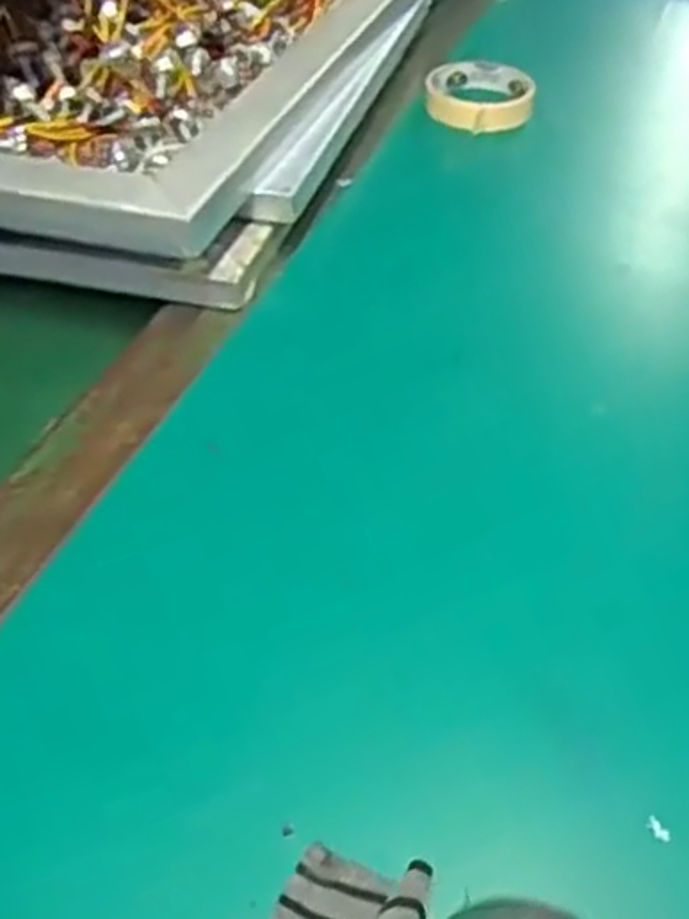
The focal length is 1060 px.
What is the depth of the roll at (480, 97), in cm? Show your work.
Endpoints: (425, 97), (535, 97)
True size ≈ 8.7 cm
Apparent size = 535 - 425 = 110 px
Distance from the camera = focal length * true size / apparent size = 1060 * 8.7 / 110 = 83.8 cm
